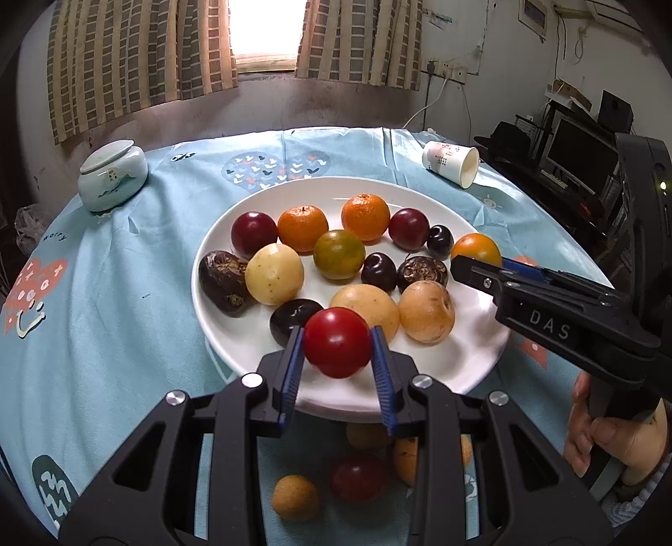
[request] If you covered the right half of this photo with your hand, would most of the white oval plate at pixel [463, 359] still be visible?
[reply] no
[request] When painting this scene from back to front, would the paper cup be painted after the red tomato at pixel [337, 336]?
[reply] no
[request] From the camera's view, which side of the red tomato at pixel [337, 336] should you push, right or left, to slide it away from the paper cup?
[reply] right
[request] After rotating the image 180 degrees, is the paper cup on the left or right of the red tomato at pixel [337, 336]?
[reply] left
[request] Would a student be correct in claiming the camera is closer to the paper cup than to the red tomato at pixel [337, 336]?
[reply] no
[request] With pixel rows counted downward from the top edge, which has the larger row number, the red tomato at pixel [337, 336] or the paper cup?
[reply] the red tomato
